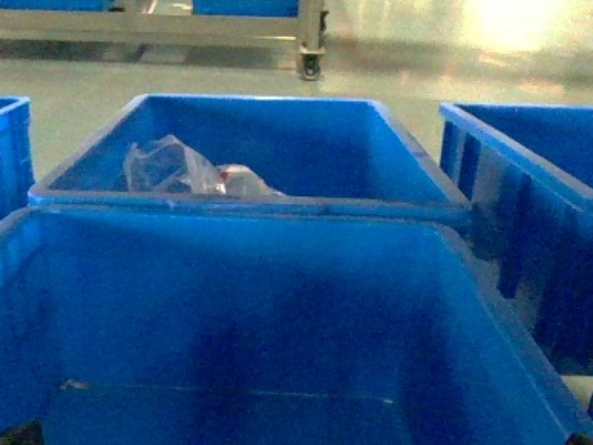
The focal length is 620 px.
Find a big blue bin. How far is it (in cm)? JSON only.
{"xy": [379, 172], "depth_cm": 79.6}
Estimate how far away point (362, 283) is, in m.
0.47
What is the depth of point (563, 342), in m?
0.54
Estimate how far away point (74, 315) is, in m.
0.50
